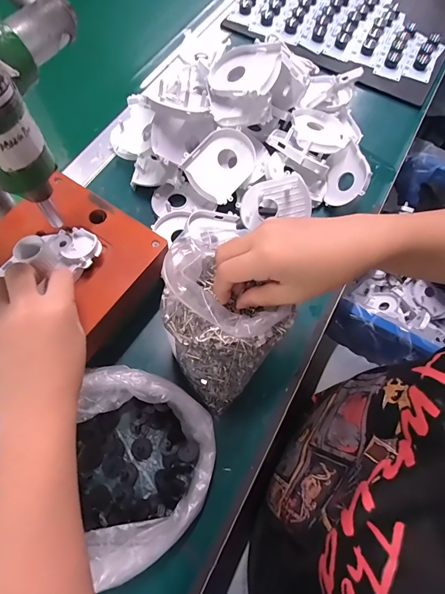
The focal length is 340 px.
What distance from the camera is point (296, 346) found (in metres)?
0.37

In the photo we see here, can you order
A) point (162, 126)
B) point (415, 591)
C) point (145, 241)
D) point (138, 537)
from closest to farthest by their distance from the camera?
point (415, 591), point (138, 537), point (145, 241), point (162, 126)

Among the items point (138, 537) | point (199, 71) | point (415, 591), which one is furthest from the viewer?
point (199, 71)

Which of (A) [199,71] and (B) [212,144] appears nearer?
(B) [212,144]

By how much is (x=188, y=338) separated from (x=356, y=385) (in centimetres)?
17.6

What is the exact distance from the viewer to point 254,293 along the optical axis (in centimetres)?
27.6

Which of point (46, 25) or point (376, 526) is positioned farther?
point (46, 25)

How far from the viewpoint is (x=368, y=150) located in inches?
19.04

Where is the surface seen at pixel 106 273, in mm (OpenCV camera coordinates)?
(-111, -22, 323)

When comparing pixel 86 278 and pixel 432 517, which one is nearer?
pixel 432 517

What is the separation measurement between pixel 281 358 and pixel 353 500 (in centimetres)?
16.3

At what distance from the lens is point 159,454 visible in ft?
1.07

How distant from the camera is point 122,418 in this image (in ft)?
1.12

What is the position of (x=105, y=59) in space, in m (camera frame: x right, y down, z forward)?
(-0.277, -0.559, 0.800)

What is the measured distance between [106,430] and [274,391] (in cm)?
17.1

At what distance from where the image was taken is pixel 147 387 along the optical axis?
0.30 metres

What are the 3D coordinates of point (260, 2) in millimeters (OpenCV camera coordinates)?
(65, -509, 588)

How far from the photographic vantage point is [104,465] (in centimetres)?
32.0

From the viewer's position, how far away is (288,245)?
23.7 centimetres

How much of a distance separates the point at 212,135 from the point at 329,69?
294mm

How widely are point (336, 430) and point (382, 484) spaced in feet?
0.31

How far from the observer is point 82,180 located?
0.45m

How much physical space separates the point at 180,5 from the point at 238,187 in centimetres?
60.0
